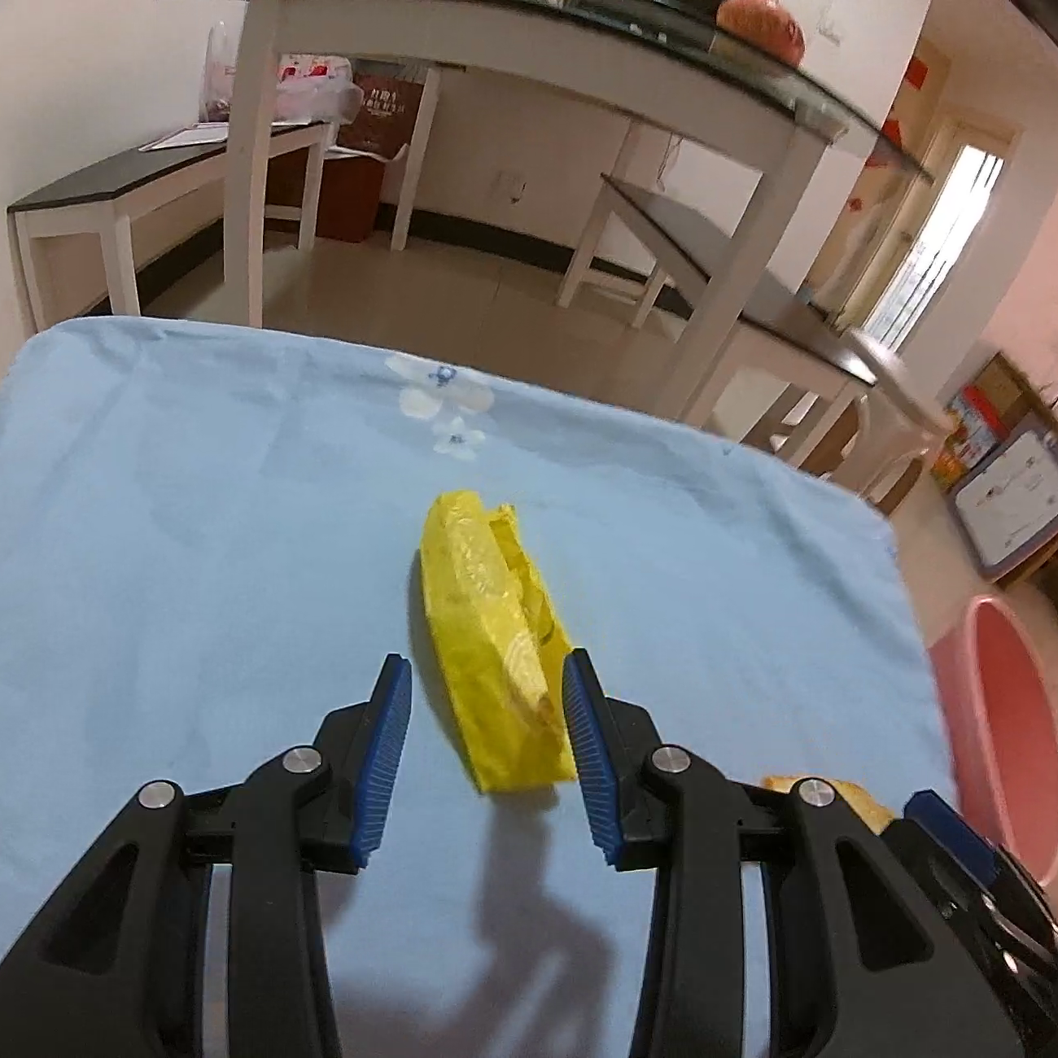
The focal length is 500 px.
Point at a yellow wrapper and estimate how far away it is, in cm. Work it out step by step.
Position in the image: (489, 619)
Endpoints: (435, 657), (561, 623)
Size in the image = √((561 - 435)² + (657 - 623)²) = 131 px
Actual size ≈ 3.9 cm
Distance from the camera = focal length · actual size / size in the image = 500 · 3.9 / 131 = 14.9 cm
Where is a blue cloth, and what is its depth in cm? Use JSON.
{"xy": [159, 570], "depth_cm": 14.4}
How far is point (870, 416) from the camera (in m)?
0.718
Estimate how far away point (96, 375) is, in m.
0.174
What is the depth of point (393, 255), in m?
1.388
